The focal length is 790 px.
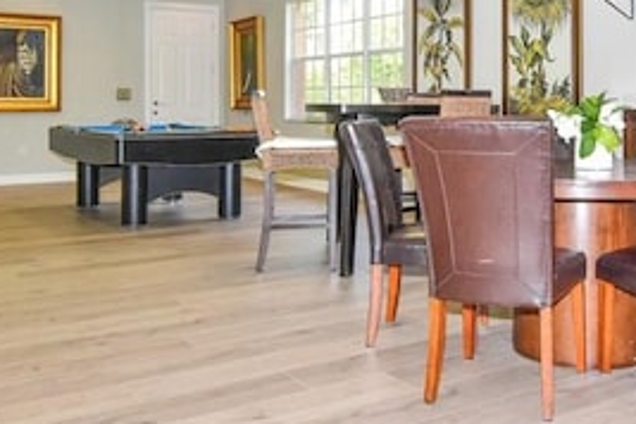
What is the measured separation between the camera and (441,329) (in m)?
2.48

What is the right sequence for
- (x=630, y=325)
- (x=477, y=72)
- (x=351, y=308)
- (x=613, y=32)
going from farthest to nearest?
(x=477, y=72) > (x=613, y=32) > (x=351, y=308) > (x=630, y=325)

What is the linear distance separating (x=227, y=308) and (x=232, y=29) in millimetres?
7345

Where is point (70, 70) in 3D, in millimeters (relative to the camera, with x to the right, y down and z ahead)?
(-3030, -1794, 10112)

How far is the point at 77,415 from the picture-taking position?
261cm

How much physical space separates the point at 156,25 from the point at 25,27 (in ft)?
5.08

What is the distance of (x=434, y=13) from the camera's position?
6713 millimetres

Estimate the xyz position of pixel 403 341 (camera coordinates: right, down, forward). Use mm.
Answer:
(354, 509, 3227)

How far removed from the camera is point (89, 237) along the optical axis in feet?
19.5

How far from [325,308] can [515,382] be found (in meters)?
1.26

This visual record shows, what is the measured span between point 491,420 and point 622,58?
3.43 metres

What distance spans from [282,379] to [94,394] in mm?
604

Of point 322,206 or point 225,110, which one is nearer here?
point 322,206

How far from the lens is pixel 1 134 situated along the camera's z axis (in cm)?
988

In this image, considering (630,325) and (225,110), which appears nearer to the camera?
(630,325)

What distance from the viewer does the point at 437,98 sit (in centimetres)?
564

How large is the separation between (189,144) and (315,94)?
3.04m

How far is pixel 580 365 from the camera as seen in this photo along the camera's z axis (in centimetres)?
279

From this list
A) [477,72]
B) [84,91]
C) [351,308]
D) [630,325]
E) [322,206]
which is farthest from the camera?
[84,91]

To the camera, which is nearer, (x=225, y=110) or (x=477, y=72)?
(x=477, y=72)

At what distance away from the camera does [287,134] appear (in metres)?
9.35

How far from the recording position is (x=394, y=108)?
532 cm

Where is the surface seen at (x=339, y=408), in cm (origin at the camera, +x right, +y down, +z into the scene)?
(8, 60, 256)
